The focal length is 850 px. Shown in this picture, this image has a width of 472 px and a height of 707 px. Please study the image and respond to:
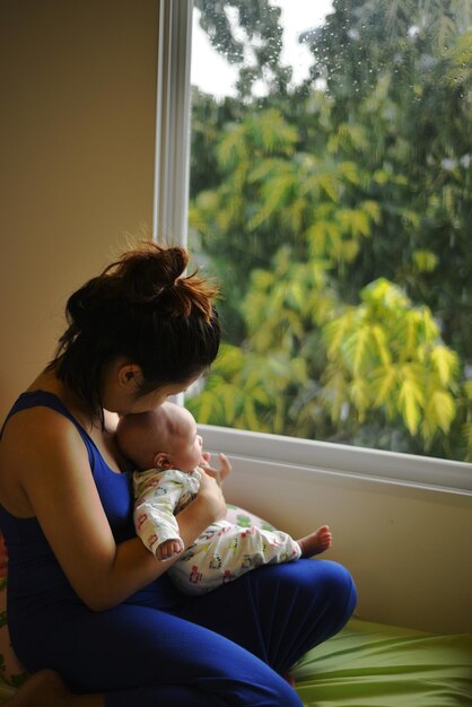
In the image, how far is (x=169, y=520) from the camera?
1.68 meters

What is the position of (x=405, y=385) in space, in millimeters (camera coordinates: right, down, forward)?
(477, 90, 2373)

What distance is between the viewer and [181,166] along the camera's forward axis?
250 cm

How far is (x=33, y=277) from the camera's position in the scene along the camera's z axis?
2650 millimetres

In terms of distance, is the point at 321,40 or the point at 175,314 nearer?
the point at 175,314

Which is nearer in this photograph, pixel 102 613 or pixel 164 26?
pixel 102 613

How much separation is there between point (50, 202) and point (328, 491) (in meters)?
1.21

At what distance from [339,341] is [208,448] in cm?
53

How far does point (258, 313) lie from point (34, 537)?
1083mm

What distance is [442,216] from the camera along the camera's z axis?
2277 millimetres

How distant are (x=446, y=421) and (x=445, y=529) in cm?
29

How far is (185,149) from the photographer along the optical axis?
8.19ft

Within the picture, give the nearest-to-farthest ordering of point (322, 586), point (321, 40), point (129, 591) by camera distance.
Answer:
point (129, 591)
point (322, 586)
point (321, 40)

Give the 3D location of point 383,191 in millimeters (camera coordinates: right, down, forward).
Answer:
(403, -444, 2316)

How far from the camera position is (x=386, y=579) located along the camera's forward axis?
7.78 feet

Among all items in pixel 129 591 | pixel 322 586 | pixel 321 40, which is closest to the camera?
pixel 129 591

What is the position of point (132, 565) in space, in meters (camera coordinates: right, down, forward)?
(-0.20, 0.40, 1.61)

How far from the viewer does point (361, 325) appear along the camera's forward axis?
2391mm

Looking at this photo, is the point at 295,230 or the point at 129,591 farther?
the point at 295,230

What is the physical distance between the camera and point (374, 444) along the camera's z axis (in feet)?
7.97

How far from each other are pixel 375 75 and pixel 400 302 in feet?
2.02

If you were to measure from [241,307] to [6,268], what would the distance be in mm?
773

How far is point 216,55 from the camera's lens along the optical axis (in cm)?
244
